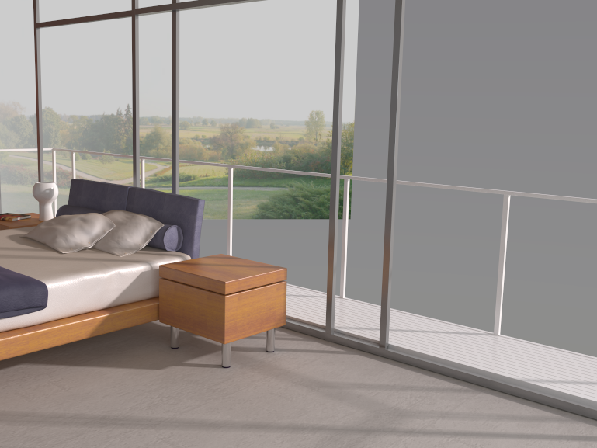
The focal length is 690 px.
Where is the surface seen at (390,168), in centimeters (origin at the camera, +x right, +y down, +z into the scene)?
(59, -35, 439)

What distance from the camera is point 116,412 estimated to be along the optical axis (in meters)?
3.58

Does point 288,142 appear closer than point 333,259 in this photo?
No

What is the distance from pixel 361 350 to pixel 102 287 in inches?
68.9

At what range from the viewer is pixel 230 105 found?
24.8 metres

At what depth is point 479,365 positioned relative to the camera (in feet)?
13.9

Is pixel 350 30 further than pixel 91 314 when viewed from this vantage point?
Yes

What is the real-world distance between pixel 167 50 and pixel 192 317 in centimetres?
2121

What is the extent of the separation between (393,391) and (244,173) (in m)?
21.6

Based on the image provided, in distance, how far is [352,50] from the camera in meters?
25.2

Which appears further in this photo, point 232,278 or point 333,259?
point 333,259

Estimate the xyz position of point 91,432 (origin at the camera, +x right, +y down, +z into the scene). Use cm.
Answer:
(-102, 102, 335)

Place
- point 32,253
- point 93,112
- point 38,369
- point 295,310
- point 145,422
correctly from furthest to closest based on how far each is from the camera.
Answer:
point 93,112, point 295,310, point 32,253, point 38,369, point 145,422

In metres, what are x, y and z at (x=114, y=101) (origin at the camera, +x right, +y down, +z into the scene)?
(-6.48, -4.32, 24.02)

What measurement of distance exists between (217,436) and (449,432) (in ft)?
3.81

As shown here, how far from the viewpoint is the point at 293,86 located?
25.1 m

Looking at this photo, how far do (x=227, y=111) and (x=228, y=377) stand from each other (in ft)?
70.1

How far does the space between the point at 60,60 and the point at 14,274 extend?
21.4 m

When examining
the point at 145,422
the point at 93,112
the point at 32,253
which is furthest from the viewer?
the point at 93,112

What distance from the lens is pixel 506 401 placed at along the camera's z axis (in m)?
3.89

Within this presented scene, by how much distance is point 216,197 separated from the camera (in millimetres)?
25210

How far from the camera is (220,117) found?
24766 millimetres

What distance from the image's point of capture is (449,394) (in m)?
3.96
